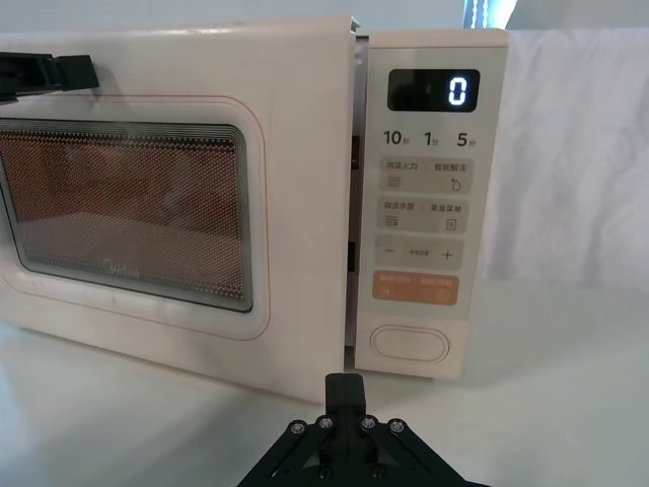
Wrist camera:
Looking through the camera, the button at column 410, row 344 is about 295 mm away.
The estimated depth of the spot at pixel column 169, row 341 from the camera is 297 mm.
The z-distance from the camera to the spot at pixel column 440, row 96 is 235 mm.
The 3D distance between the spot at pixel column 169, row 341 and the button at column 410, row 344 comes to 179 mm.
The nearer to the camera, of the spot at pixel column 405, row 290 and the spot at pixel column 140, row 73, is the spot at pixel column 140, row 73.
The spot at pixel column 83, row 446 sits 253 mm from the camera.
From the viewpoint of this photo, the spot at pixel column 450, row 455 is 254 mm away.
